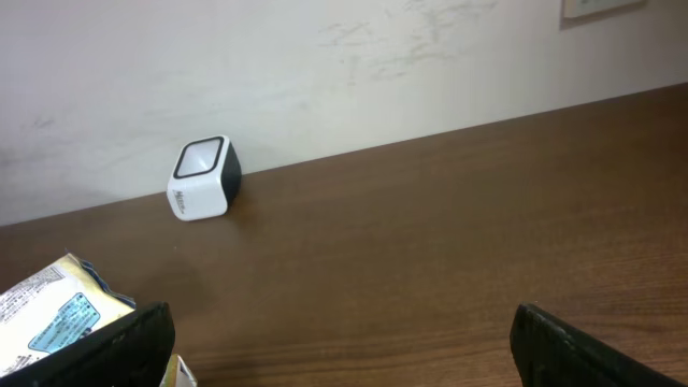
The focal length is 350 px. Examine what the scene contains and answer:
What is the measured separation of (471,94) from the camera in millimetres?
574

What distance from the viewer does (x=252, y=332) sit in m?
0.32

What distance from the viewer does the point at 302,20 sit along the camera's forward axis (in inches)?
20.64

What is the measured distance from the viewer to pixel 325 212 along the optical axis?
469 millimetres

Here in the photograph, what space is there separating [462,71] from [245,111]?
0.36m

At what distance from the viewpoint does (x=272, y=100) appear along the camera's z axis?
0.58 m

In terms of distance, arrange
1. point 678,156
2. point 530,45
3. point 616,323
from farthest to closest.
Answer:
point 530,45 > point 678,156 > point 616,323

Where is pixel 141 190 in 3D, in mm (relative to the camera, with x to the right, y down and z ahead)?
(-387, -3, 673)

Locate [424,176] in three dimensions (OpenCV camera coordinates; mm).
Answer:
(117, -21, 491)

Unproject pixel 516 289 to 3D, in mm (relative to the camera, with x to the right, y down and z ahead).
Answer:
(148, 82, 293)

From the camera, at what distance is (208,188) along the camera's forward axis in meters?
0.51

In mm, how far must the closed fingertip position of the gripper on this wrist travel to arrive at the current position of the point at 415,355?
199

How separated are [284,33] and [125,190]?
1.424 feet

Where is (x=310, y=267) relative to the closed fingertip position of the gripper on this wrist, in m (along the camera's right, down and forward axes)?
(-0.033, 0.047, 0.285)

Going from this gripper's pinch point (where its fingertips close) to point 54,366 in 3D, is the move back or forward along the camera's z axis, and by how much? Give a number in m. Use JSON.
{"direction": "back", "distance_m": 0.034}

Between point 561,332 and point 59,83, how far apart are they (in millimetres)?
748

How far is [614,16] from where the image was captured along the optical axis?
0.51 metres

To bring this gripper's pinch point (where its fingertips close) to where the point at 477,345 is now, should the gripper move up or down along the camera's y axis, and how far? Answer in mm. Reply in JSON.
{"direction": "down", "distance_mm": 80}

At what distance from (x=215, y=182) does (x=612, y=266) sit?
47.2 centimetres

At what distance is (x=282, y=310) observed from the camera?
33.6cm

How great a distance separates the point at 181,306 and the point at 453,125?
0.49 metres

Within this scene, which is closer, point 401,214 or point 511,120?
point 401,214

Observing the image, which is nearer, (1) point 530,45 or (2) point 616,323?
(2) point 616,323

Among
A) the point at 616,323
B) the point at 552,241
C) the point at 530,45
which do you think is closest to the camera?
the point at 616,323

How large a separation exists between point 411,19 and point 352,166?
0.783 feet

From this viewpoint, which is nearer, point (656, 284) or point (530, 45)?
point (656, 284)

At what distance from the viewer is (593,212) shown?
35.0cm
